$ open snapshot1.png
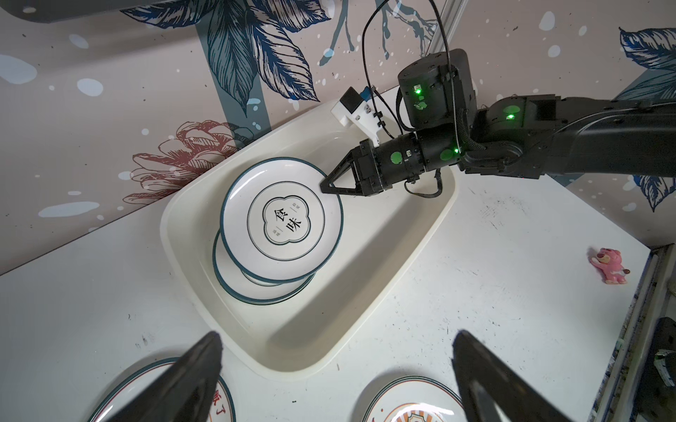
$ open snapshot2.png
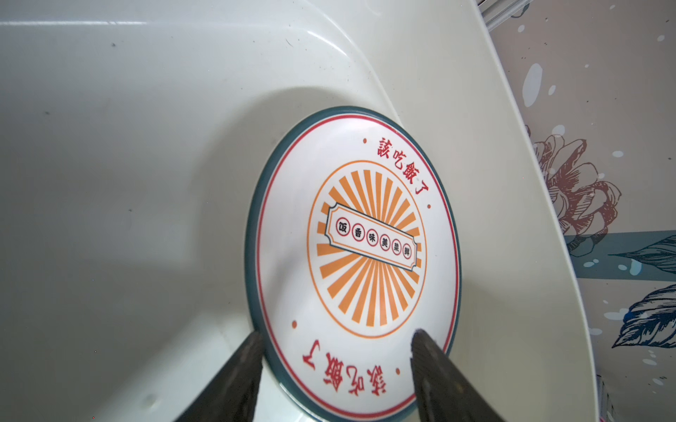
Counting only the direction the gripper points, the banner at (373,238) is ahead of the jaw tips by 7.7 cm.
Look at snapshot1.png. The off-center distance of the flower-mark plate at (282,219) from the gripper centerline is 7.9 cm to the left.
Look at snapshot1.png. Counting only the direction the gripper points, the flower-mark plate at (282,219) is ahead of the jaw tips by 26.0 cm.
